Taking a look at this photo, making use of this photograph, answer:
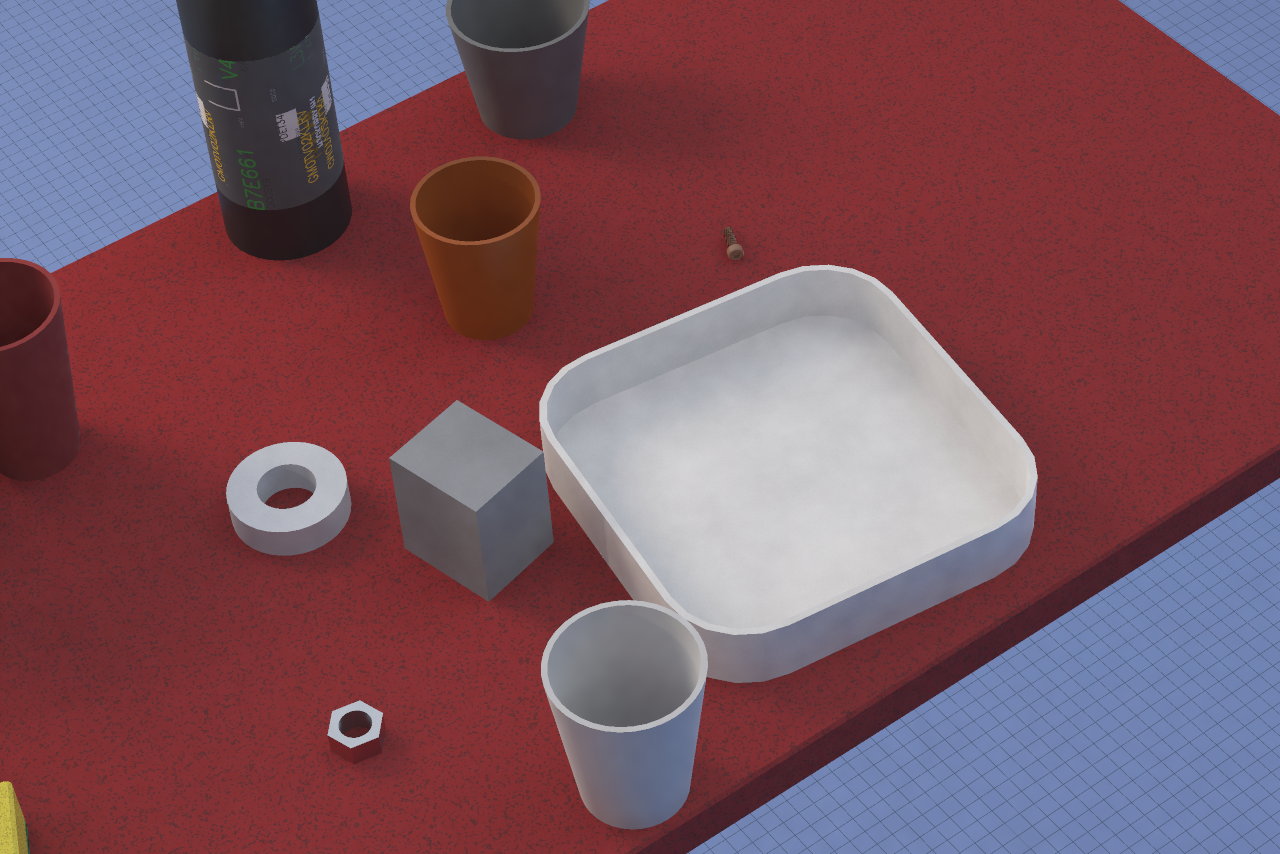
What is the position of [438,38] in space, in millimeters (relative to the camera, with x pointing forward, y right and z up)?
(3250, -232, 448)

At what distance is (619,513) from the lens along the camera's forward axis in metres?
1.50

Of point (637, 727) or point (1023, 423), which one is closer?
point (637, 727)

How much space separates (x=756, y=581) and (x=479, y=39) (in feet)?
1.43

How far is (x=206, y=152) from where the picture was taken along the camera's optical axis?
313.4 cm

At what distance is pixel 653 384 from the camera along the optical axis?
156.1cm

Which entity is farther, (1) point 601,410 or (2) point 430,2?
(2) point 430,2

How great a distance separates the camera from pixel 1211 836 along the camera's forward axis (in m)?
2.45

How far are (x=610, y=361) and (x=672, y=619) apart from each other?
243 mm

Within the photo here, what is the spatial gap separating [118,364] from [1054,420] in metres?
0.53

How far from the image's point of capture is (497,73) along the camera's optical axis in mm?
1664

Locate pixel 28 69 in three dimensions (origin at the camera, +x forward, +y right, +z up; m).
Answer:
(3.250, -0.705, 0.412)

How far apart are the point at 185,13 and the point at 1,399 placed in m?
0.23

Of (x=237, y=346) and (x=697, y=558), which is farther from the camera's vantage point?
(x=237, y=346)

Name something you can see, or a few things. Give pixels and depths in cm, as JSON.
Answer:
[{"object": "cup", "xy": [483, 270], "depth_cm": 154.5}, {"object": "tray", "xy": [788, 468], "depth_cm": 151.3}]

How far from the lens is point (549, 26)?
1.72 metres

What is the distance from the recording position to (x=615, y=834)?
53.58 inches

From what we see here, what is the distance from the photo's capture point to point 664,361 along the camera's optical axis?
155.9cm
